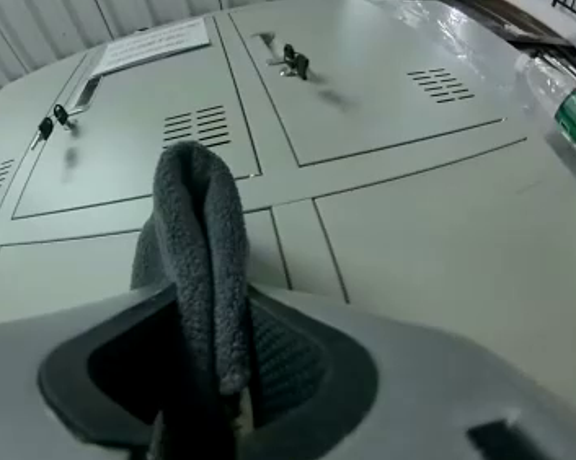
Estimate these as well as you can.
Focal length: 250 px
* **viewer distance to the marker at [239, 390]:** not in view
